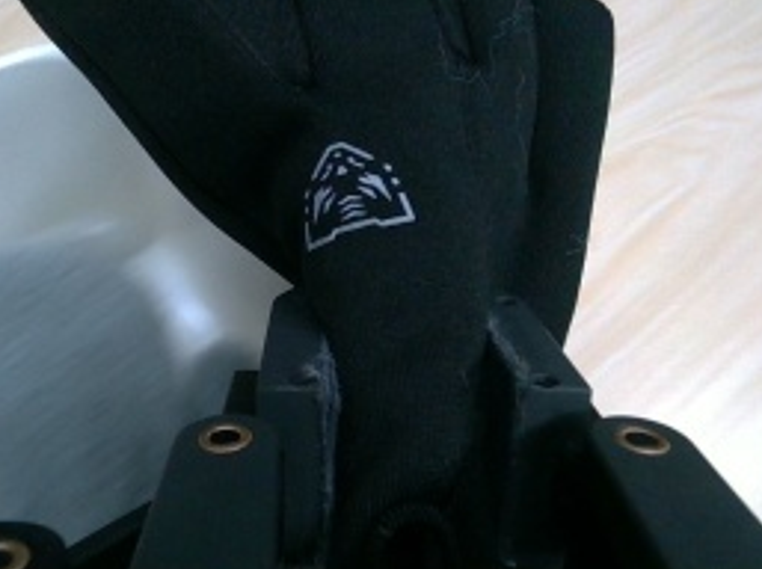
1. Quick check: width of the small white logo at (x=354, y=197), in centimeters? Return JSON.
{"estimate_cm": 1.4}
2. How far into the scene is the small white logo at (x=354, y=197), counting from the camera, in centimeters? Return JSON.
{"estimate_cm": 9.7}
